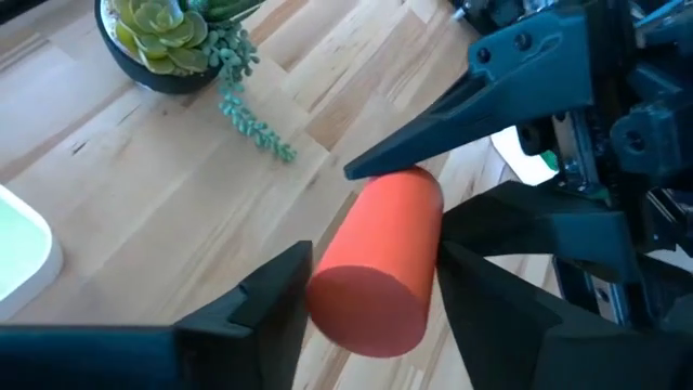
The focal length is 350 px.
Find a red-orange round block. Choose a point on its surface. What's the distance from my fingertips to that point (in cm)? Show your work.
Where the fingertips would meet: at (381, 259), depth ≈ 11.0 cm
Red-orange round block: at (386, 255), depth ≈ 8.0 cm
Forward = object depth − fingertip depth = 8.0 − 11.0 = -3.0 cm
Right of the fingertips ≈ -0.2 cm
Down from the fingertips ≈ -0.6 cm
Distance = √(forward² + right² + down²) = √((-3.0)² + (-0.2)² + (-0.6)²) = 3.1 cm
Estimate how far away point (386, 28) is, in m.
0.489
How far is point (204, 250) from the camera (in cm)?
30.6
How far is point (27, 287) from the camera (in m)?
0.196
